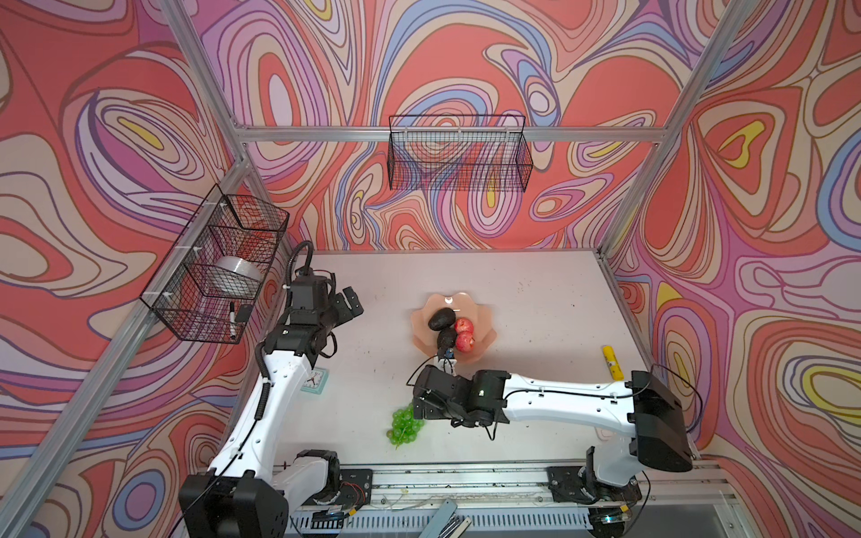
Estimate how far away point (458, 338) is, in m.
0.941
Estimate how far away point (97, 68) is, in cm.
54.9
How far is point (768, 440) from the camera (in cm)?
65.8
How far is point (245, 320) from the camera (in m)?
0.737
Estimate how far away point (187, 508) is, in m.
0.376
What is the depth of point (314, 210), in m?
1.127
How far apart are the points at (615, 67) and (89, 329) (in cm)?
122.4
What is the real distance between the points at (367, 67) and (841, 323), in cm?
107.0
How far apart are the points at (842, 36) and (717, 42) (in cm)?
26.3
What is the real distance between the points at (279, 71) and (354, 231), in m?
0.519
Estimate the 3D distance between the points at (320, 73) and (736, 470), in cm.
135.2
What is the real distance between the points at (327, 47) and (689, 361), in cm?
120.6
